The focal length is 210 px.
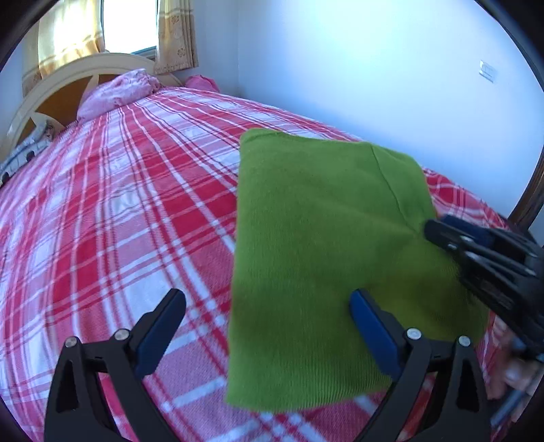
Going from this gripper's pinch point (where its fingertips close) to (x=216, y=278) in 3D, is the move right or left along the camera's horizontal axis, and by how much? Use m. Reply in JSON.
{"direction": "left", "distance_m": 0.038}

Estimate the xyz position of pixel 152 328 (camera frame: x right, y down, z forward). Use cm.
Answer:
(-4.7, 3.9, 7.1)

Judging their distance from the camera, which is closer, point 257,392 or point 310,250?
point 257,392

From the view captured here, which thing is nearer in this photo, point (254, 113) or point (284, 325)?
point (284, 325)

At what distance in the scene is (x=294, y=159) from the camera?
183 millimetres

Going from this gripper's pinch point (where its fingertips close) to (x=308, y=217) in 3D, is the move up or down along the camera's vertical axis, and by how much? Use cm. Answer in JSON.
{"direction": "up", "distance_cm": 4.5}

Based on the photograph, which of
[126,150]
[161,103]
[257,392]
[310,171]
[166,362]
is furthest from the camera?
[161,103]

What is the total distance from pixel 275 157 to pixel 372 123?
3.914ft

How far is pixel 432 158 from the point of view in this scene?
0.813 meters

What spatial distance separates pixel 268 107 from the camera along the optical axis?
1.814 feet

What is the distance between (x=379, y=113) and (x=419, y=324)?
1257mm

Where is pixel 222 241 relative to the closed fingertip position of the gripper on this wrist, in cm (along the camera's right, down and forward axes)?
(-3.8, -2.8, 5.1)

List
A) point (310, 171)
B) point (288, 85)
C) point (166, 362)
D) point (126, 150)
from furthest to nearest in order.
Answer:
point (288, 85), point (126, 150), point (310, 171), point (166, 362)

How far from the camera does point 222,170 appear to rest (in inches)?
10.58

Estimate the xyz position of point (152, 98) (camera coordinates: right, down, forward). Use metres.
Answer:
(-0.600, -0.717, 0.817)

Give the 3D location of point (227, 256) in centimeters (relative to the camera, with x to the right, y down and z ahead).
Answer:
(-3.2, 1.9, 17.1)

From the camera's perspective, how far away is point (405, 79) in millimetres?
681

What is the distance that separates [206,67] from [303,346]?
2.066 meters

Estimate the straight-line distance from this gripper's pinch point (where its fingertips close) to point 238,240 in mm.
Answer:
35

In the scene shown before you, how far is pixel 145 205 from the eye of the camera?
0.729ft

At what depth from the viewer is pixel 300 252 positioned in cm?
11.5

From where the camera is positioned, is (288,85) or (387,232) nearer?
(387,232)

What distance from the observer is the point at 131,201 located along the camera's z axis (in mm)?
229

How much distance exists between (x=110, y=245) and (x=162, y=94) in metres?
1.116

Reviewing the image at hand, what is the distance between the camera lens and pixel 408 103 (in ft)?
2.488

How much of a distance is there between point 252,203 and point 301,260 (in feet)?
0.171

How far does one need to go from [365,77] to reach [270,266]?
1.307 metres
